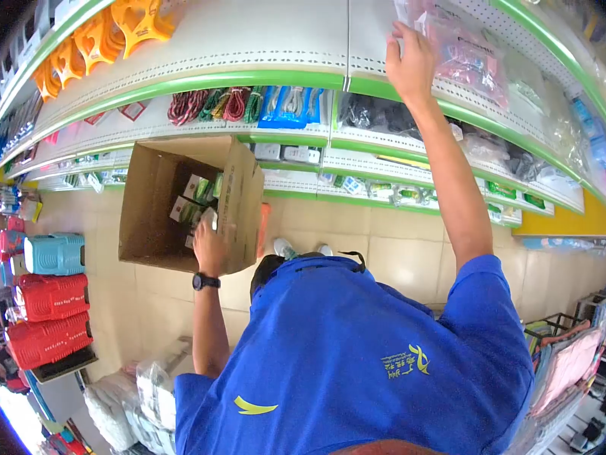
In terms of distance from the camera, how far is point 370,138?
68.5 cm

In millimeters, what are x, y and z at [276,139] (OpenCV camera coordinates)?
(-83, -275, 692)

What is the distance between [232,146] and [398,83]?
0.493 metres

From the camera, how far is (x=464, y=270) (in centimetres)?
26.3

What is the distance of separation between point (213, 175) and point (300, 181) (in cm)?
62.4

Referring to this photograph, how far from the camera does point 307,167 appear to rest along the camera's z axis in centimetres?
103.3

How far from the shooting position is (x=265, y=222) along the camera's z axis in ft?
5.354

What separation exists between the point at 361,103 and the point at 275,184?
943 mm

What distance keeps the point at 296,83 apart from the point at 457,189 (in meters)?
0.417

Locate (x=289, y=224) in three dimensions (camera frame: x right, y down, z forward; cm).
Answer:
(-10.1, -2.5, 169.3)

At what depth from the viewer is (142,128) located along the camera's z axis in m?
0.709

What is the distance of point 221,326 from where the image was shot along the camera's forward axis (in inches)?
17.43

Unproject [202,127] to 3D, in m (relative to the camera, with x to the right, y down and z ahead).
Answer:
(-0.343, -0.338, 0.687)

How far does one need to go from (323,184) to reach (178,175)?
0.879m

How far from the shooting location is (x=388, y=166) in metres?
1.032

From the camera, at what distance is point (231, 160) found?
64.3cm

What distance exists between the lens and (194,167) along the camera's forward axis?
960 millimetres
